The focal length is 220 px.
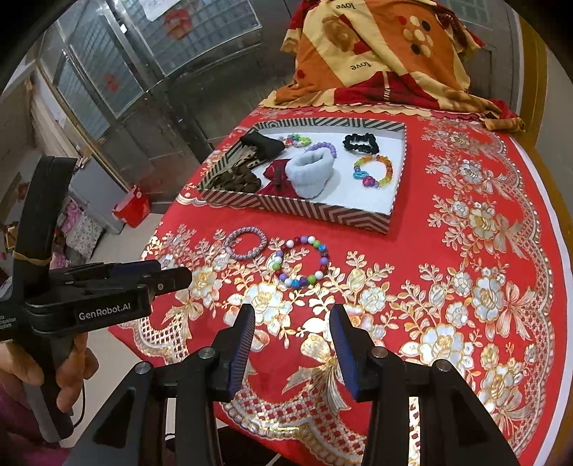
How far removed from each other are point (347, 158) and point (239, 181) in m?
0.187

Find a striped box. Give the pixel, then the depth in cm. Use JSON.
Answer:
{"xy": [315, 212], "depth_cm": 27.5}

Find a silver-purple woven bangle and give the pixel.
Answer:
[246,245]

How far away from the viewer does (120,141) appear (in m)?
1.368

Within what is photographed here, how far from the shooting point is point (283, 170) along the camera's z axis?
0.342m

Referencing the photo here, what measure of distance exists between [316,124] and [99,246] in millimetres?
3411

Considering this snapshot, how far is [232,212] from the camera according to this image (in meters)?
0.355

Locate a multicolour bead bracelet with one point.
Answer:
[303, 260]

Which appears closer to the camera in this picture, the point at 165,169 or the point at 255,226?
the point at 255,226

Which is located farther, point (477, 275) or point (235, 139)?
point (235, 139)

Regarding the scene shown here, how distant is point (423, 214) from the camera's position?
24.8 centimetres

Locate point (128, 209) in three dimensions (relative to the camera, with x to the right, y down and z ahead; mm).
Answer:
(-1772, -496, 1934)

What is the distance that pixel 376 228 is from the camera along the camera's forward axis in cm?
24.6

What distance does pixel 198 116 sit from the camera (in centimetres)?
100.2

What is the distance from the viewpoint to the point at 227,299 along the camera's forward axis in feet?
0.885

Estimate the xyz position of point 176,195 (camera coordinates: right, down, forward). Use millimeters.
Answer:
(-1080, -561, 1873)

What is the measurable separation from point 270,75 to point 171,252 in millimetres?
824

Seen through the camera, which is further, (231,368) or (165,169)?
(165,169)

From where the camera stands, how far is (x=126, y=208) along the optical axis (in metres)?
1.908

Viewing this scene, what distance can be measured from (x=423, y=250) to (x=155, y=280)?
27.0cm
